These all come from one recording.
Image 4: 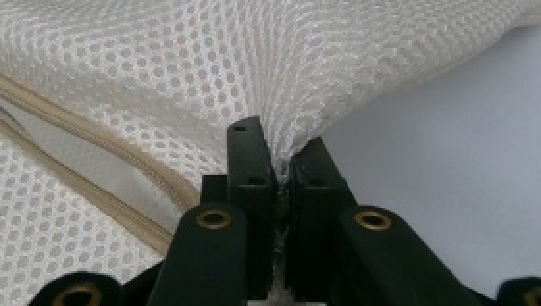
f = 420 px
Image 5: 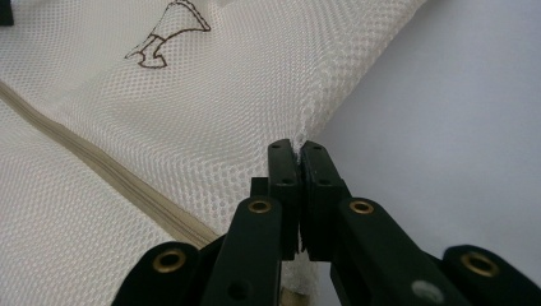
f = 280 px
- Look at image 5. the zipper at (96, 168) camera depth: 0.181 m
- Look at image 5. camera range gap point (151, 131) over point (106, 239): 0.034 m
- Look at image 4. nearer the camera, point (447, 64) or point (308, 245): Point (308, 245)
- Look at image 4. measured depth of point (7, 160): 0.127 m
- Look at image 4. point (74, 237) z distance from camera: 0.108 m
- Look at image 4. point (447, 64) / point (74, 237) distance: 0.114 m
